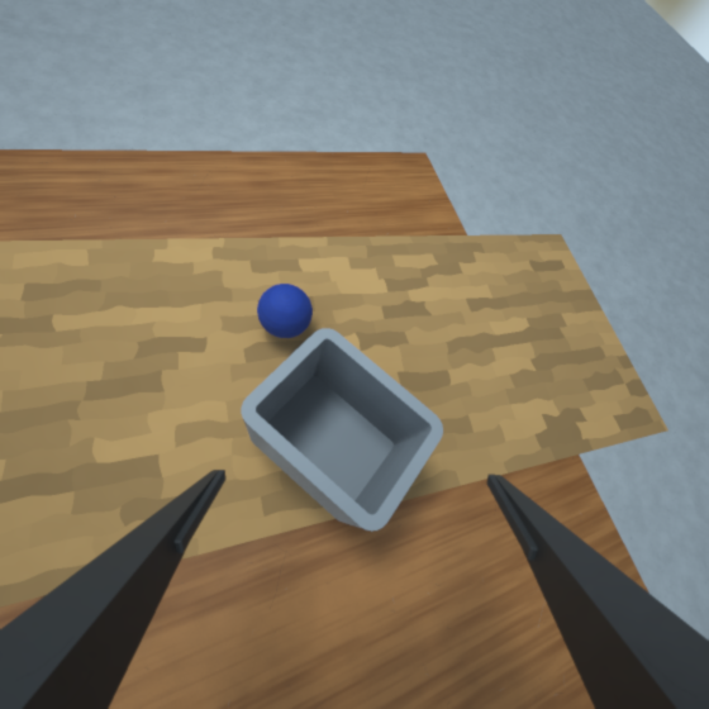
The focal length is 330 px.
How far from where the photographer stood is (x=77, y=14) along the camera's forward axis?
1407mm

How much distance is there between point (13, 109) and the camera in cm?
114.3

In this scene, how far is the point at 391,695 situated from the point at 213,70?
203.5cm

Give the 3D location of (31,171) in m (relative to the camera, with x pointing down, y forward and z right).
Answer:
(-0.147, 0.265, -0.260)

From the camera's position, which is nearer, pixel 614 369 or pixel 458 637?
pixel 458 637

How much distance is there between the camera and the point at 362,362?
7.39 inches

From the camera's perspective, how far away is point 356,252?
0.30 meters

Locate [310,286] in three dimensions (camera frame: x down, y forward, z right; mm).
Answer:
(-57, 280, -37)

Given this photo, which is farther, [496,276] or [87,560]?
[496,276]

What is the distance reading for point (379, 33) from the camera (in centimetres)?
191.6

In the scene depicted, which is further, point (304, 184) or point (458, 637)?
point (304, 184)

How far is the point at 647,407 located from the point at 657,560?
3.712 feet

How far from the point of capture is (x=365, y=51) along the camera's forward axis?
1.81 m

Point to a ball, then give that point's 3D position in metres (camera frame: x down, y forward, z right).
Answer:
(285, 310), at (-0.030, 0.223, -0.047)

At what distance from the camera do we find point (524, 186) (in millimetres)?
1639

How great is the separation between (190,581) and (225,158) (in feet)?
1.13

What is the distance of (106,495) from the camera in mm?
192

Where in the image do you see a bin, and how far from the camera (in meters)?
(342, 429), 0.235 meters

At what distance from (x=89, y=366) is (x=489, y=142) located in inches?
81.55
